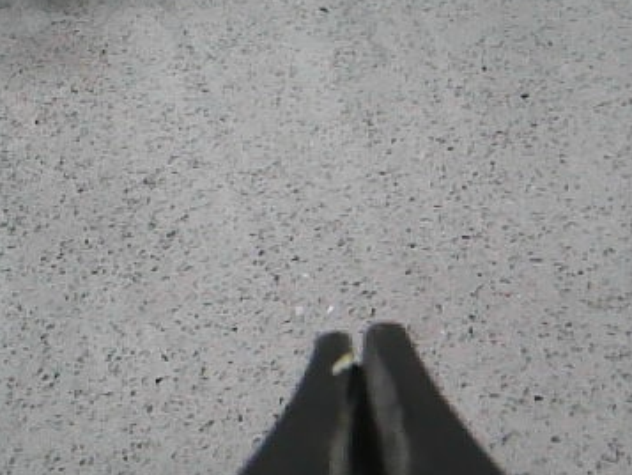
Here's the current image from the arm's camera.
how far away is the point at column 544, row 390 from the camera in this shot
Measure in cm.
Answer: About 28.3 cm.
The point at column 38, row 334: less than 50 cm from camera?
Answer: Yes.
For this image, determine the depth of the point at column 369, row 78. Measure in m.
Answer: About 0.402 m.
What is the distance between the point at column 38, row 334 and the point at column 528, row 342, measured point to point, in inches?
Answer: About 7.2 in.
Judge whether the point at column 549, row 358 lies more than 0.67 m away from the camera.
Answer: No.
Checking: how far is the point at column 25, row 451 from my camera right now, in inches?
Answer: About 12.3 in.
